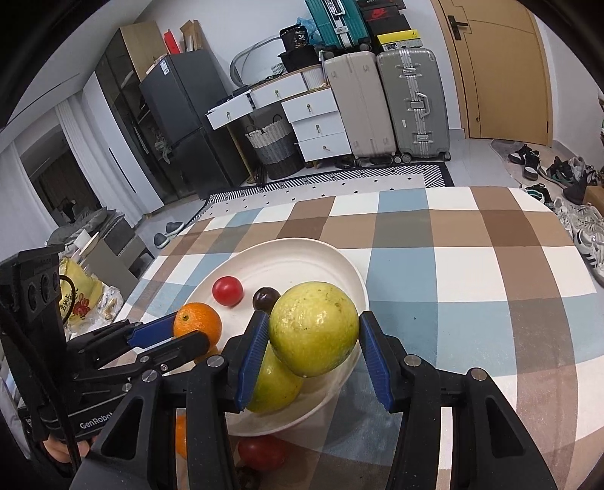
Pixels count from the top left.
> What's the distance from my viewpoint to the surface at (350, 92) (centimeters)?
Its depth is about 112.6 cm.
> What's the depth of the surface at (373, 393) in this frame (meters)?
I'd estimate 0.137 m.
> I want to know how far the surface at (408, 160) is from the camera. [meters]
The surface at (408, 160) sits about 1.329 m away.
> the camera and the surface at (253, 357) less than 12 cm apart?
Yep
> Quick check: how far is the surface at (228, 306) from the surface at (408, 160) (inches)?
Straight line: 58.4 in.
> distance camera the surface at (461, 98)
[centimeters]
123.3 cm or so.
